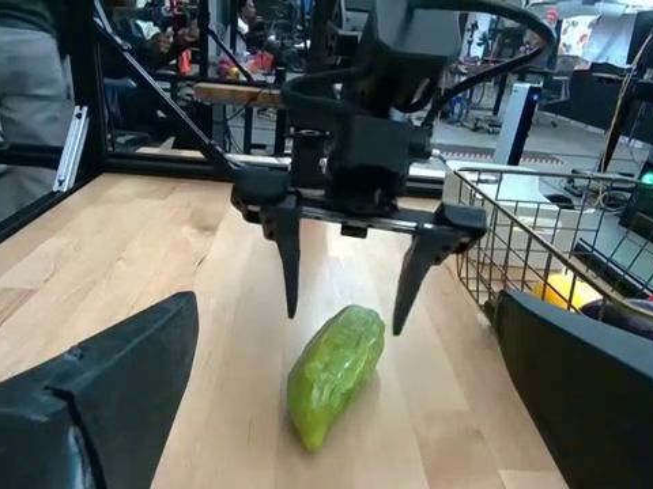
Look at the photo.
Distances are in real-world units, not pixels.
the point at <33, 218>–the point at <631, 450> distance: 0.588 m
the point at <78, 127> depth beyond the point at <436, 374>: 0.269 m
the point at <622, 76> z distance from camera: 2.845 m
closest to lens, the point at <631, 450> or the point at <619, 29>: The point at <631, 450>
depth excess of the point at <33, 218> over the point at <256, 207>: 0.186 m
